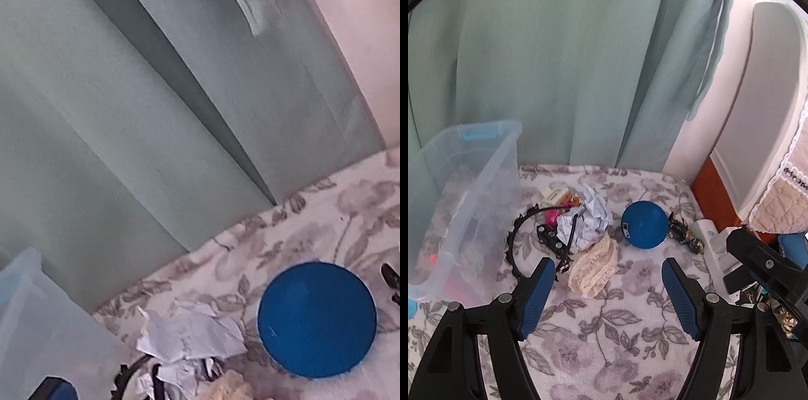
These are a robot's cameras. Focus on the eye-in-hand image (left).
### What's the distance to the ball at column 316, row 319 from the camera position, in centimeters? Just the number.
25.6

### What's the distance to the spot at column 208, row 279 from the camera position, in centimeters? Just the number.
47.5

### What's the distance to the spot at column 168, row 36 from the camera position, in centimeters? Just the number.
33.5

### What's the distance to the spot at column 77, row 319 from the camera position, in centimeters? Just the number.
43.2

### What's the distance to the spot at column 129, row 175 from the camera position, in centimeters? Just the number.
42.2

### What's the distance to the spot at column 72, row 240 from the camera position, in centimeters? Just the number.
49.0

